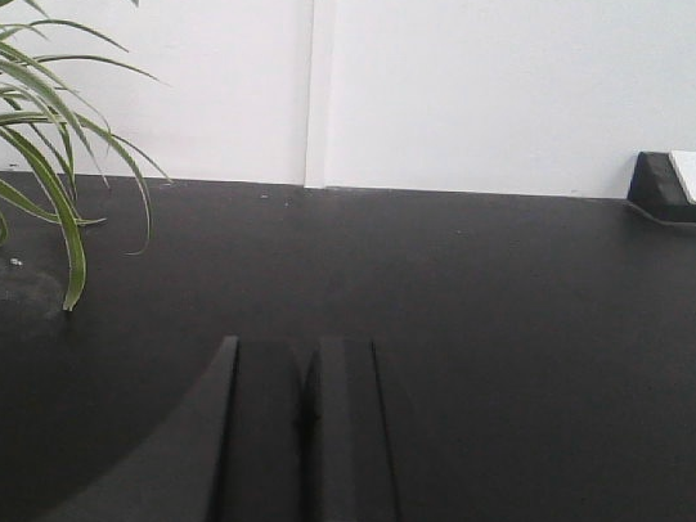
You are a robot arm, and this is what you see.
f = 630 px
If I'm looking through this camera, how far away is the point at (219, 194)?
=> About 788 millimeters.
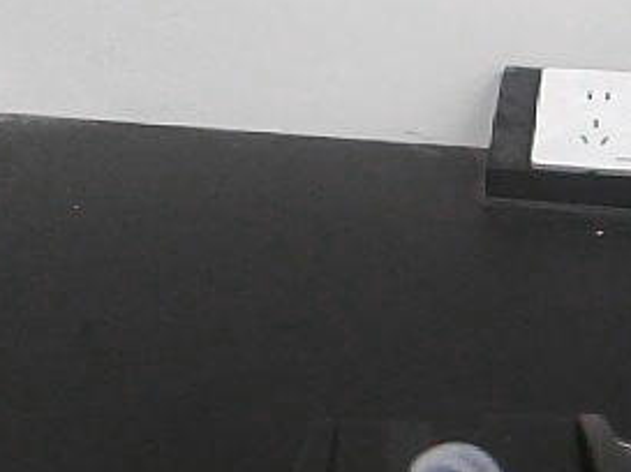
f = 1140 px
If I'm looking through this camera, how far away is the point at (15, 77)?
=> About 958 millimeters.
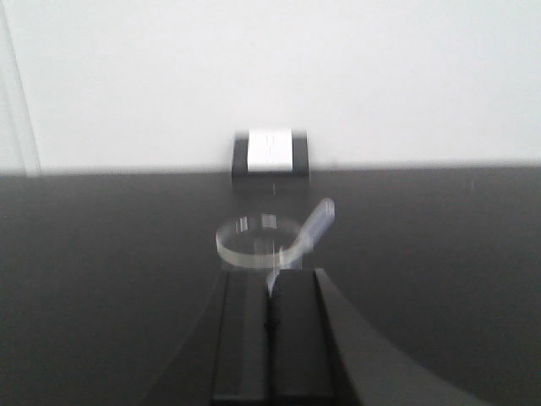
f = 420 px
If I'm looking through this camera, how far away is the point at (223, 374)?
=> About 76 millimeters.
